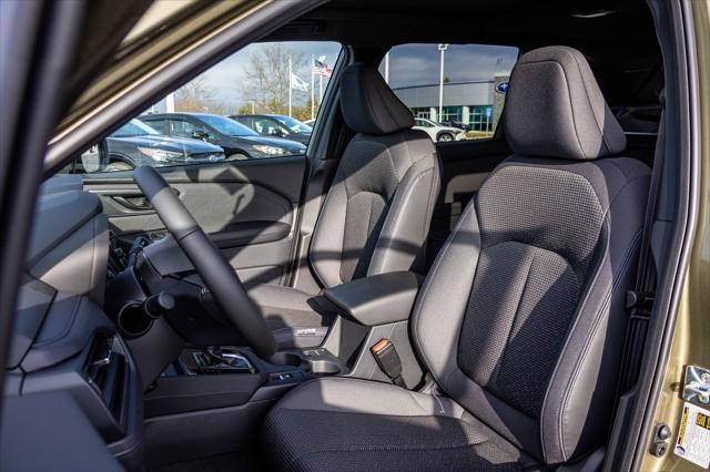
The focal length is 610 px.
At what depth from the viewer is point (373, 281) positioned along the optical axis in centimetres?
217

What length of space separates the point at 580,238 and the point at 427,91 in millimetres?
1847

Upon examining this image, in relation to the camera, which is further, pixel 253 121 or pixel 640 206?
pixel 253 121

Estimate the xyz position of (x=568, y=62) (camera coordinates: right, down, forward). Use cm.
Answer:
(53, -43, 151)

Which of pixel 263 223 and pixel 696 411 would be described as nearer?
pixel 696 411

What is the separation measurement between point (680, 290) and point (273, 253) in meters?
2.09

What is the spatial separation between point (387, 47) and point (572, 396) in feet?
6.93

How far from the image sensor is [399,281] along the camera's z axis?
2.16 metres

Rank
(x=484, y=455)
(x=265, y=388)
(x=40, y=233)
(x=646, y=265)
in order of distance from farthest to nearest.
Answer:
(x=265, y=388) → (x=484, y=455) → (x=646, y=265) → (x=40, y=233)

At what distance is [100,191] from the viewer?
267cm

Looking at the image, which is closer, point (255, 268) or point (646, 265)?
point (646, 265)

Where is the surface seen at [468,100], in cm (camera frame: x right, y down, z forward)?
(63, -75, 337)

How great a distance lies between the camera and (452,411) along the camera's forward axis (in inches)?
71.0

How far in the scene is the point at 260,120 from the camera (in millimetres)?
2926

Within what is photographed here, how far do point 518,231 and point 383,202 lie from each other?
972 mm

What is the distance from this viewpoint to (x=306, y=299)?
2.56 metres

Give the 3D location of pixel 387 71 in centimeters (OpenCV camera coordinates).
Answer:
(16, -82, 302)

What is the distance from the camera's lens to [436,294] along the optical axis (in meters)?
1.86

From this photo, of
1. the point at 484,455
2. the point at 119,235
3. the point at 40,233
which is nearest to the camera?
the point at 40,233

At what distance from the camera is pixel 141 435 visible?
1127 millimetres

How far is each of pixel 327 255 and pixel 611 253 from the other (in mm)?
1607

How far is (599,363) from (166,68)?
1123mm

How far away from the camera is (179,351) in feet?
5.48
